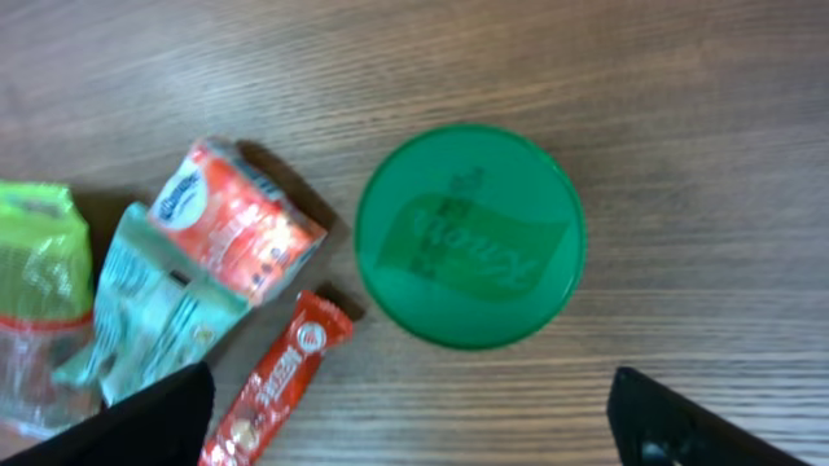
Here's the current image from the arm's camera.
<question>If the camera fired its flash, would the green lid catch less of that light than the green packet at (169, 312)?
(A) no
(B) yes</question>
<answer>A</answer>
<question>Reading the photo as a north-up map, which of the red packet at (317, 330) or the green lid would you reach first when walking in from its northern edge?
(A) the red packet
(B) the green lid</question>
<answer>B</answer>
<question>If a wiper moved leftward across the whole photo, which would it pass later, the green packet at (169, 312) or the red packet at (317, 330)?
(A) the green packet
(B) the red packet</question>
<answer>A</answer>
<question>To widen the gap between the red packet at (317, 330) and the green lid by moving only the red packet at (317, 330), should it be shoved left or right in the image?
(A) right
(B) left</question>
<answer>B</answer>
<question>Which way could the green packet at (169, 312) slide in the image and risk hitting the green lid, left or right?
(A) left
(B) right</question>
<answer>B</answer>
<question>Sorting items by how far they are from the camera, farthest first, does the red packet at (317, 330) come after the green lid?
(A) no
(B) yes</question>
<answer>A</answer>
